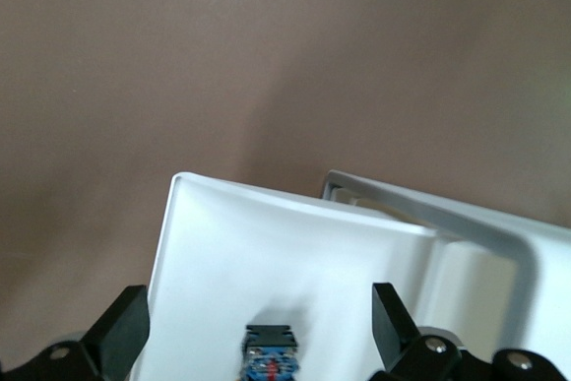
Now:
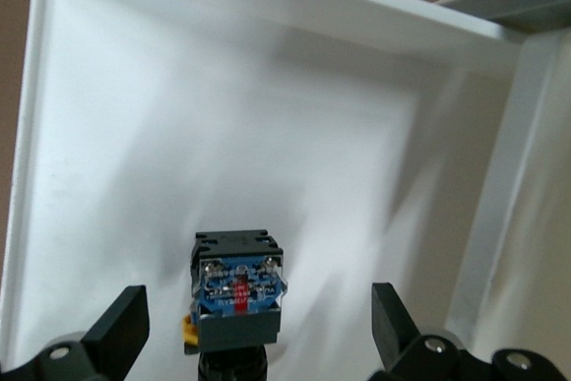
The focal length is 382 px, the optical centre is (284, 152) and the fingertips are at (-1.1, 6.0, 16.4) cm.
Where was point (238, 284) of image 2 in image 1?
[270, 364]
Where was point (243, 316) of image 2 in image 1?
out of view
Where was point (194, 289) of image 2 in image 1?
[244, 365]
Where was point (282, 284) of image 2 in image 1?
[296, 365]
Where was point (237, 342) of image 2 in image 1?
out of view
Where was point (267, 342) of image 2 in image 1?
out of view
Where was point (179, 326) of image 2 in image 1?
out of view
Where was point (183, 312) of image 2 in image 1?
[234, 377]
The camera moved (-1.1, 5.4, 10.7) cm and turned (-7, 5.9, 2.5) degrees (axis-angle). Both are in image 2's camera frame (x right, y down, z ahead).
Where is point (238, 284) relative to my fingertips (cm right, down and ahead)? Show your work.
In image 1: (270, 364)
Lens distortion: small
Without the rotation = (270, 364) rotated by (7, -5.9, -2.5) degrees = (240, 309)
Parallax in y = 309 - 284 = 25 px
Pixels from centre = 309 - 152 = 157 px
Depth = (focal length × move down - pixels from centre × move ahead) / parallax = (382 × 5.4 - 157 × 10.7) / 25 = (2062.8 - 1679.9) / 25 = 382.9 / 25 = 15.3 cm
Right of the camera = (x - centre x) × depth / focal length = (238 - 284) × 15.3 / 382 = -1.8 cm
Down from the camera = (y - centre y) × depth / focal length = (284 - 152) × 15.3 / 382 = 5.3 cm
Offset = (right, down, depth) - fingertips = (-1.8, 5.3, 15.3) - (-1.1, 6.0, 16.4) = (-0.7, -0.7, -1.1) cm
If I closed now, would that point be between the fingertips? yes
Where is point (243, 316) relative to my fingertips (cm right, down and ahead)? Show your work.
In image 1: out of view, so can't triangulate
Depth by eye ≈ 14.6 cm
Right of the camera = (x - centre x) × depth / focal length = (243 - 284) × 14.6 / 382 = -1.6 cm
Down from the camera = (y - centre y) × depth / focal length = (316 - 152) × 14.6 / 382 = 6.3 cm
Offset = (right, down, depth) - fingertips = (-1.6, 6.3, 14.6) - (-1.1, 6.0, 16.4) = (-0.5, 0.3, -1.8) cm
If I closed now, would that point be between the fingertips? yes
